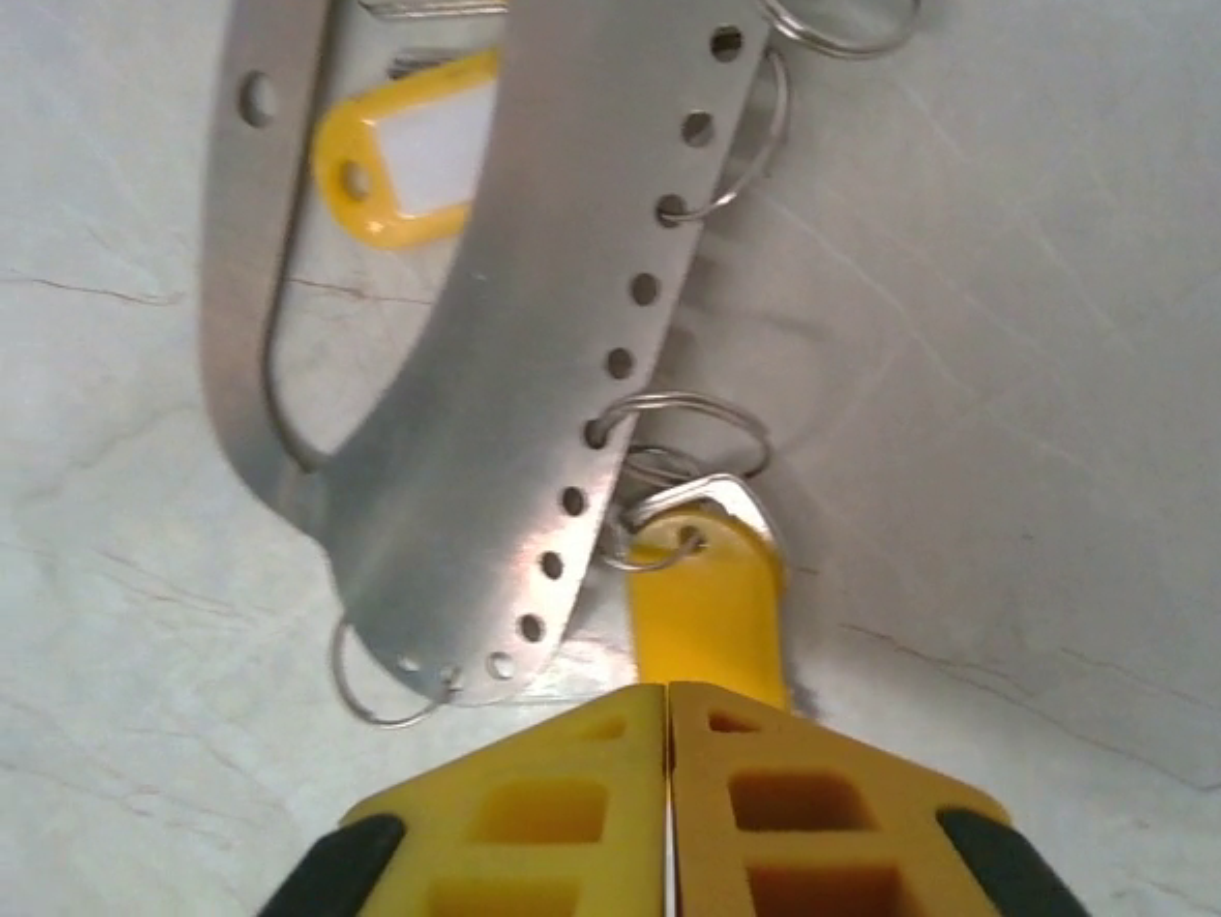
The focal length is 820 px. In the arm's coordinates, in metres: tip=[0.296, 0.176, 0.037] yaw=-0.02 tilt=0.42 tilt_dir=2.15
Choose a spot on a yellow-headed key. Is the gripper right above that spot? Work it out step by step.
Yellow-headed key: at (704, 607)
Going straight down, the gripper lands at: (701, 660)
Gap right in the picture ≈ 0.001 m
Gap up in the picture ≈ 0.007 m
Picture right, in the arm's axes = (cos(yaw), sin(yaw)) = (cos(-0.02), sin(-0.02)) = (1.000, -0.020)
Picture up, in the arm's axes = (-sin(yaw), cos(yaw)) = (0.020, 1.000)
Move = gap right * picture right + gap up * picture up = 0.001 * (1.000, -0.020) + 0.007 * (0.020, 1.000) = (0.001, 0.007) m
New position = tip + move = (0.296, 0.176) + (0.001, 0.007) = (0.297, 0.183) m
Distance to move = sqrt(0.001^2 + 0.007^2) = 0.007 m
Lined up (within 0.02 m)? 0.007 < 0.02, so yes
